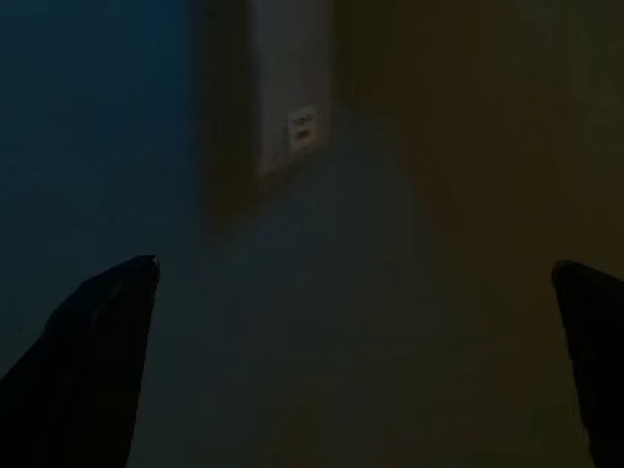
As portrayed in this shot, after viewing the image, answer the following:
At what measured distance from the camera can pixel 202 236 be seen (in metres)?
0.248

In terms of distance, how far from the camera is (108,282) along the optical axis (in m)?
0.096

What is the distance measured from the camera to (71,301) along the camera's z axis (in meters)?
0.089

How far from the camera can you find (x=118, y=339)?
0.092 meters

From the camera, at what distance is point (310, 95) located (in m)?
0.250

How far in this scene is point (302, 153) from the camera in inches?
10.09

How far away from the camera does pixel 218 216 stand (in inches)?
9.80

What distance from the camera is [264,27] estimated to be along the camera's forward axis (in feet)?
0.767

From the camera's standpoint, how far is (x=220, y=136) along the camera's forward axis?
240 mm
